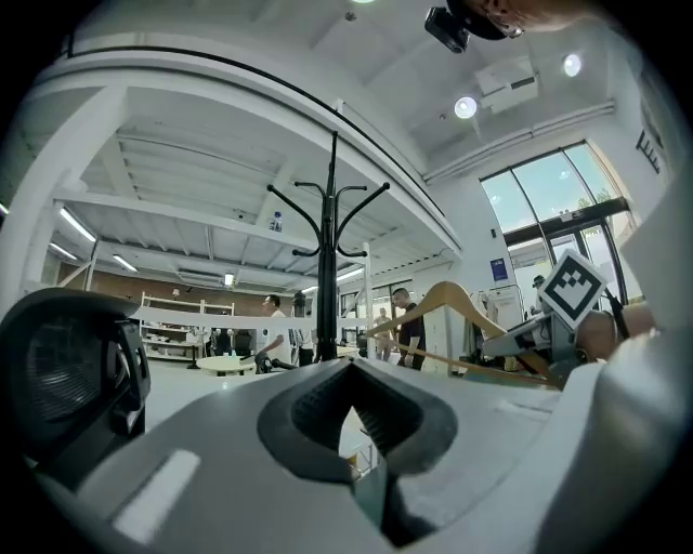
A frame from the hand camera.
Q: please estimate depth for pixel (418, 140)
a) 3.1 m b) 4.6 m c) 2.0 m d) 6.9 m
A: a) 3.1 m
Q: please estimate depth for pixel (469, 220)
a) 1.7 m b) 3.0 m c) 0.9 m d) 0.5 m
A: b) 3.0 m
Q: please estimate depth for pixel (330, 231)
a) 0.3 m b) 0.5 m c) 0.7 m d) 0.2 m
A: b) 0.5 m
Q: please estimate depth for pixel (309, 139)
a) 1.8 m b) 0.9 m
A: b) 0.9 m
